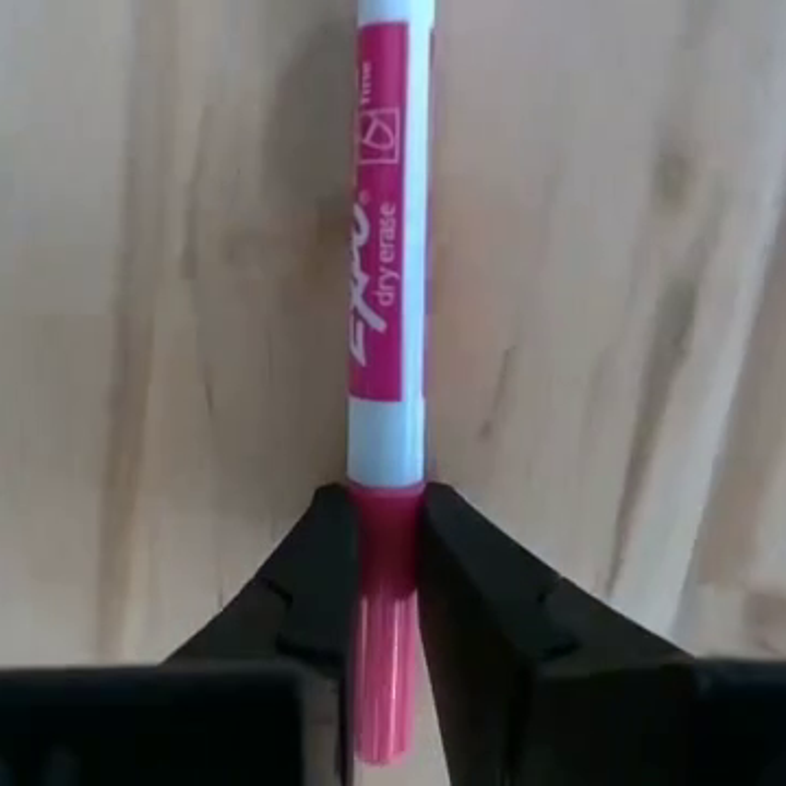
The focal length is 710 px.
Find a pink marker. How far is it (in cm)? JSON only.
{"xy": [380, 328], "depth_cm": 9.6}
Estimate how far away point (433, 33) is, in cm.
9.3
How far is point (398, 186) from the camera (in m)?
0.094
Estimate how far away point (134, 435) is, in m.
0.110
